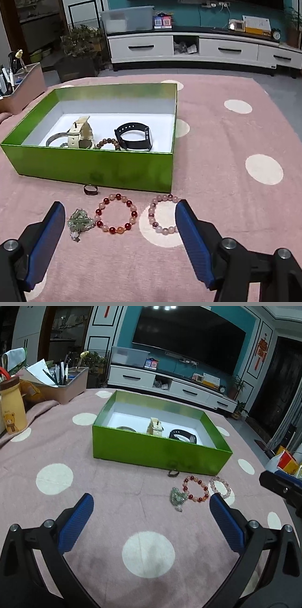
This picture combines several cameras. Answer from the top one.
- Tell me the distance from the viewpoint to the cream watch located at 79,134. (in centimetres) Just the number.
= 30.2
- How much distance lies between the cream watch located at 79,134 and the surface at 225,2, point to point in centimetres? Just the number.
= 211.3
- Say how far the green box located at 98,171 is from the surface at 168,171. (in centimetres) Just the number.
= 9.5
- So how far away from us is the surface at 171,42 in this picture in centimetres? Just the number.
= 165.8
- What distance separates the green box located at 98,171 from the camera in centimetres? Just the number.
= 26.9
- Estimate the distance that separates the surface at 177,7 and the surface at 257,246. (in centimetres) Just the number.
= 214.5
